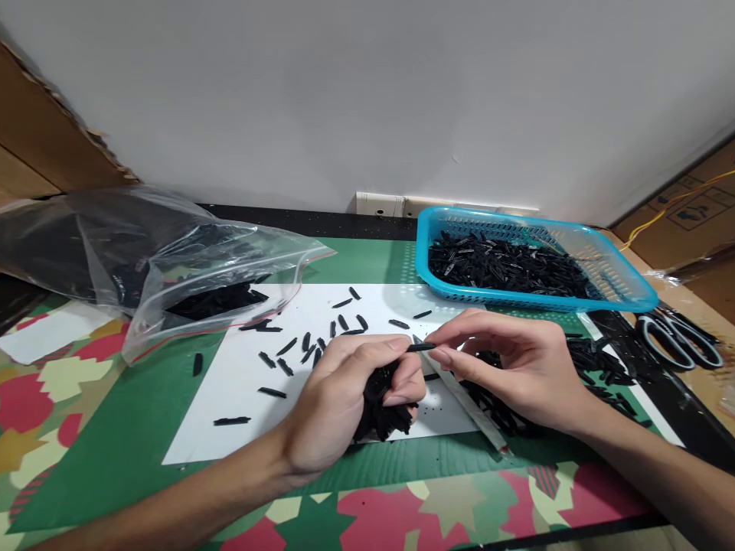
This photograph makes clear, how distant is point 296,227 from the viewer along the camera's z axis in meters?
0.415

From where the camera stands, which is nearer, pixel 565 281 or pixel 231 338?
pixel 231 338

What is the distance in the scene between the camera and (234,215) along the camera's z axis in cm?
44.4

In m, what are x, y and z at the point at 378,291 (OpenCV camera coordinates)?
(0.016, 0.028, 0.321)

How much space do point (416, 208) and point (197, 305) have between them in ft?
1.194

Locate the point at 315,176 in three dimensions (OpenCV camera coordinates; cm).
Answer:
(-7.6, -20.2, 39.2)

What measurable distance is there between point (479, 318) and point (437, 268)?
0.163 m

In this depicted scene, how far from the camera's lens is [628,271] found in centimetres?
27.5

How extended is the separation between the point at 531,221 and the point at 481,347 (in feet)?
1.006

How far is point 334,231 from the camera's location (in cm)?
41.3

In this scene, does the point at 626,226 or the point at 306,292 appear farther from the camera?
the point at 626,226

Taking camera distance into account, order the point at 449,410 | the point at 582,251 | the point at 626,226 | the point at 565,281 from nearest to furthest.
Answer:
the point at 449,410 → the point at 565,281 → the point at 582,251 → the point at 626,226

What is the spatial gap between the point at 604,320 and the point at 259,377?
42.8cm

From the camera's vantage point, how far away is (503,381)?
0.151 m

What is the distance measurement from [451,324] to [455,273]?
0.151 meters

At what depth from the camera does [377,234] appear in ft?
1.346

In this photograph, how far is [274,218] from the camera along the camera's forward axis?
0.437 metres

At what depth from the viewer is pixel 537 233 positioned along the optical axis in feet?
1.209

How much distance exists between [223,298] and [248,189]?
25.7cm

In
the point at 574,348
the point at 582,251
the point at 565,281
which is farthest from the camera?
the point at 582,251

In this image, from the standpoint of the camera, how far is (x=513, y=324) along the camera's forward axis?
15.8 cm

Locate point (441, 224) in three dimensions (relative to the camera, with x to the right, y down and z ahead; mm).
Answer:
(119, -110, 381)

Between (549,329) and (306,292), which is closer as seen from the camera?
(549,329)
